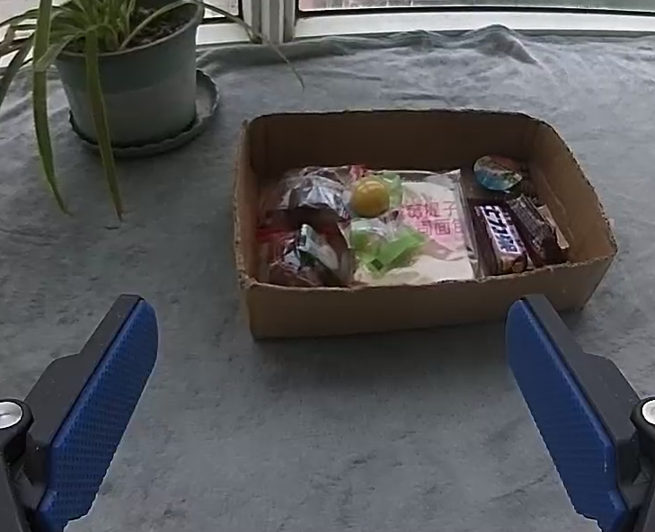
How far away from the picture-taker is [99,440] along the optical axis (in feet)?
0.295

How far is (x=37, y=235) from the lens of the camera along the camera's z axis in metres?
0.414

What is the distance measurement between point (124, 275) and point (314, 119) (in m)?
0.193

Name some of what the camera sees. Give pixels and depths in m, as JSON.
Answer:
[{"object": "yellow ball-shaped sweet", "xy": [368, 198], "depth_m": 0.386}, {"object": "shallow cardboard box", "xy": [575, 176], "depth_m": 0.401}, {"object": "white bread packet", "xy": [437, 222], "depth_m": 0.387}, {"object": "potted spider plant", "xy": [130, 84], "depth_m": 0.415}]

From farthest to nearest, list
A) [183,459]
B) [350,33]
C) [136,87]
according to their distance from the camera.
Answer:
[350,33], [136,87], [183,459]

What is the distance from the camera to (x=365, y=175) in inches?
16.16

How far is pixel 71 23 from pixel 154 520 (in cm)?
37.6

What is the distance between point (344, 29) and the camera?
24.57 inches

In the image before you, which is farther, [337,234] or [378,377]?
[337,234]

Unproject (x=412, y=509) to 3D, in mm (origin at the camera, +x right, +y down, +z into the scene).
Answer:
(48, 145, 301)

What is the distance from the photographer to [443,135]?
452mm

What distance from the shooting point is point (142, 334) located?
112 mm

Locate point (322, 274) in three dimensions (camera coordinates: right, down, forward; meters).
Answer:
(-0.004, 0.006, 0.373)

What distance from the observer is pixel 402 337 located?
14.85 inches

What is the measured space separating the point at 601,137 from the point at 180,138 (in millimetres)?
435

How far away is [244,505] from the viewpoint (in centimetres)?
29.8

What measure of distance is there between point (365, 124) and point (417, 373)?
0.672ft

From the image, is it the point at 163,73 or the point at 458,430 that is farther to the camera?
the point at 163,73
